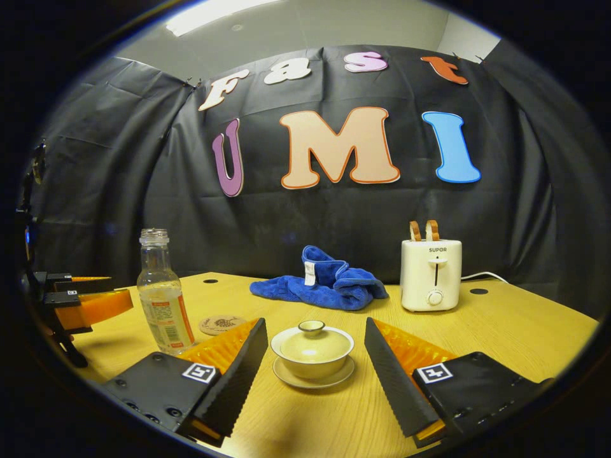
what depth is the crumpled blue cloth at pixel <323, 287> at Around 52.8 cm.
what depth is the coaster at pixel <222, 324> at Around 33.0 cm.
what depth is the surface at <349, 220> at Around 64.0 cm.
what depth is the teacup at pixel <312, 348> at Around 17.5 cm.
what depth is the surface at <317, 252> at Around 63.5 cm.
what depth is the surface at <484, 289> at Around 41.1 cm.
